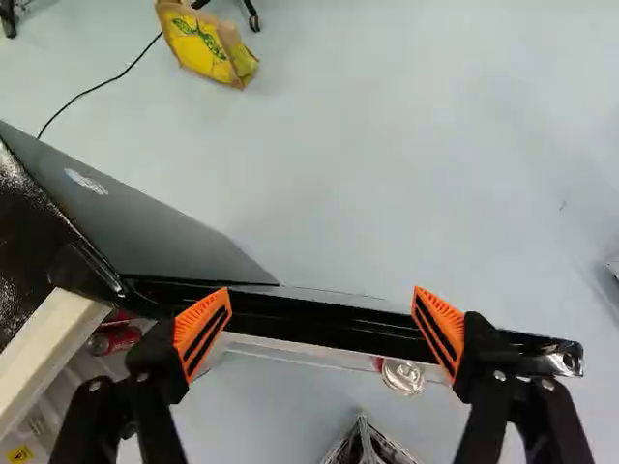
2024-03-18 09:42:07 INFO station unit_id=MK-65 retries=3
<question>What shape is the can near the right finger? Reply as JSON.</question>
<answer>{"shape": "cylinder"}</answer>
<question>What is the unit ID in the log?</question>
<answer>MK-65</answer>
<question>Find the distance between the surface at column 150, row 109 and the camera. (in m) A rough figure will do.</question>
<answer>1.3</answer>
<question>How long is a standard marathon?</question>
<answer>About 42.2 kilometres</answer>
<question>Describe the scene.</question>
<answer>A gripper with two orange-tipped fingers is positioned over a long, shiny black edge, with cans visible nearby. Beyond it is a pale, mostly clear floor. A yellow and brown bag and a thin black cable lie near the top left.</answer>
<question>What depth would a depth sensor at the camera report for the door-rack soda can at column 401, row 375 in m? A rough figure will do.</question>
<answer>0.3</answer>
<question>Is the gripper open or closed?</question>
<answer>The gripper is open.</answer>
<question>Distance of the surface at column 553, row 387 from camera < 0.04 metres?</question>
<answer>no</answer>
